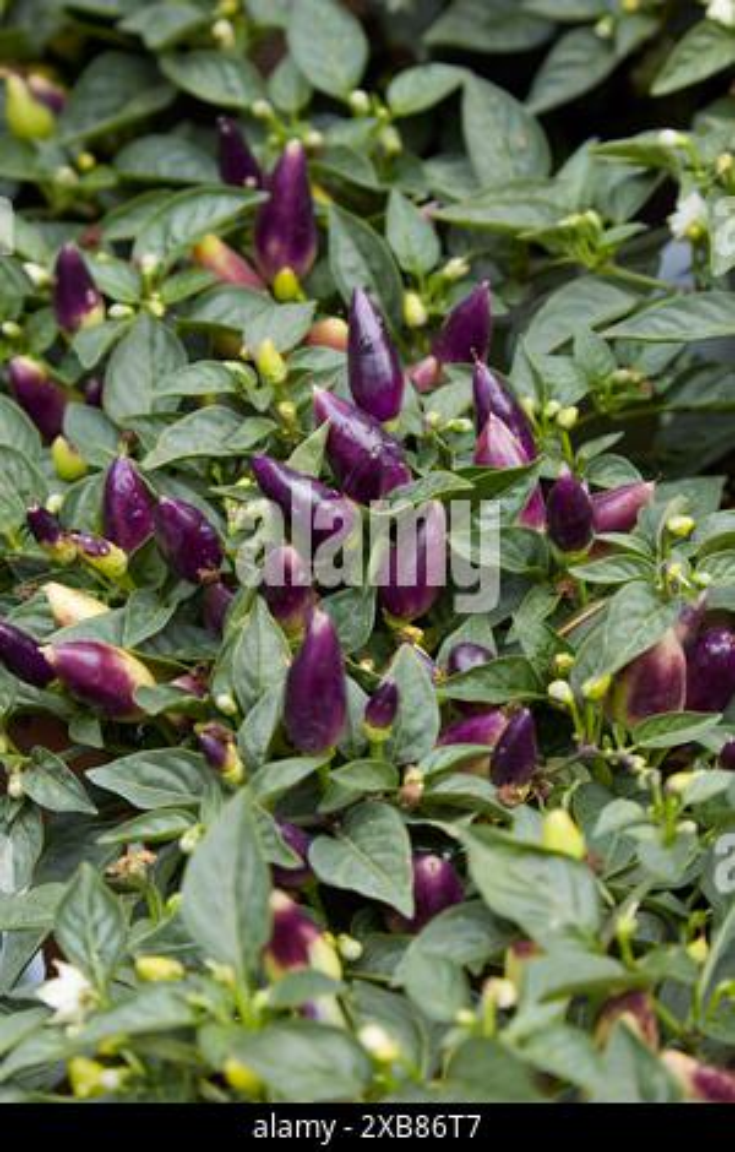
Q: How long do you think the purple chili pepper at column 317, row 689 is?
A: 3.0 cm.
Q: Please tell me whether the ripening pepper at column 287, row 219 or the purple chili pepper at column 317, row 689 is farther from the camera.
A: The ripening pepper.
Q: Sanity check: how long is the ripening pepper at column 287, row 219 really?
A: 3.5 cm.
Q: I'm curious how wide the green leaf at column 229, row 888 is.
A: 1.7 cm.
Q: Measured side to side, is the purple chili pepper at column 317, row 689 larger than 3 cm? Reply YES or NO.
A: NO.
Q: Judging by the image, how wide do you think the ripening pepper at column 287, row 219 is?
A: 1.5 cm.
